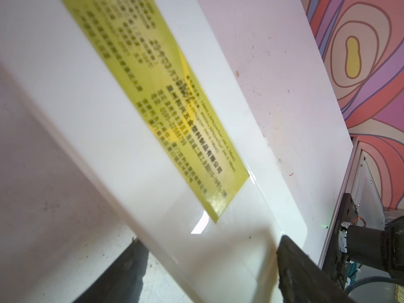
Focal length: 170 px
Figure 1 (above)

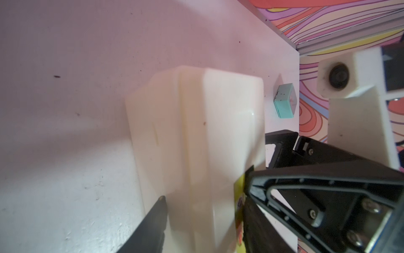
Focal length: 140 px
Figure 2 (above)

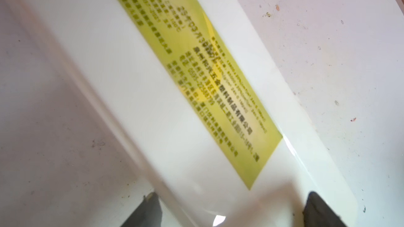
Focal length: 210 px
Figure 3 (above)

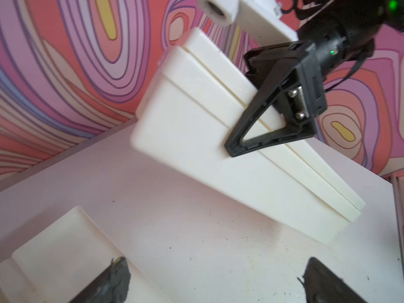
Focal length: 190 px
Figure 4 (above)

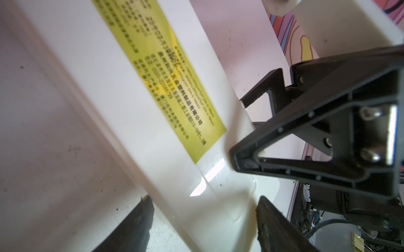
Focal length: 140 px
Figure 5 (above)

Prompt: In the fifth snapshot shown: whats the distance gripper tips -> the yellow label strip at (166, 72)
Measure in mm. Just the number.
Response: 81

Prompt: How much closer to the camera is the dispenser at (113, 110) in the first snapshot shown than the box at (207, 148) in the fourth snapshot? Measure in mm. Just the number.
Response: 110

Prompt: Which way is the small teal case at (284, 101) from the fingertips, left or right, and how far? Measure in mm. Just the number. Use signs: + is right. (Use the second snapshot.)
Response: 187

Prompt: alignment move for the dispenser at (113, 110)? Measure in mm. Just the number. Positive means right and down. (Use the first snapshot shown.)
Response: (-32, -73)

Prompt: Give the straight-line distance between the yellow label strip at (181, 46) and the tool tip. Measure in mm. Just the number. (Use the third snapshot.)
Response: 70

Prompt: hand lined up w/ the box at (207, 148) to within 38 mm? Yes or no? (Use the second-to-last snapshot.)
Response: Yes

